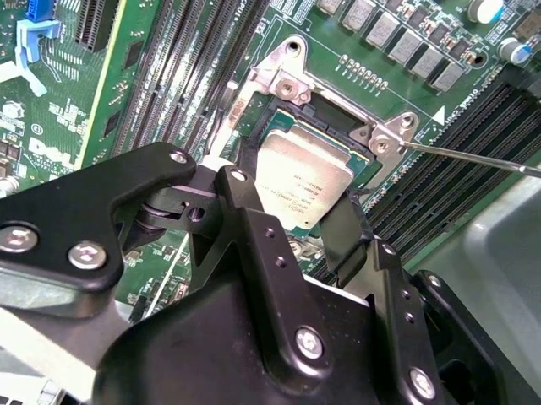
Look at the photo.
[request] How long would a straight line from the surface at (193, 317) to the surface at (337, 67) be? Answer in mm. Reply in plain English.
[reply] The direct distance between the surface at (193, 317) and the surface at (337, 67) works out to 106 millimeters.
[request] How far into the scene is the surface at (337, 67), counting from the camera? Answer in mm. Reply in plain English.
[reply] The depth of the surface at (337, 67) is 128 millimeters.
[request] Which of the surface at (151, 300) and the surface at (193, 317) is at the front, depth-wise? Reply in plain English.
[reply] In the comparison between the surface at (151, 300) and the surface at (193, 317), the closer to the camera is the surface at (193, 317).
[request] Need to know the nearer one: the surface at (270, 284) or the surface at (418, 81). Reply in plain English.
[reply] Depth-wise, of the surface at (270, 284) and the surface at (418, 81), the nearer is the surface at (270, 284).
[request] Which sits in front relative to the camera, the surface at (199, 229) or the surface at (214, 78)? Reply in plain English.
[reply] Between the surface at (199, 229) and the surface at (214, 78), the one that comes first in depth is the surface at (199, 229).
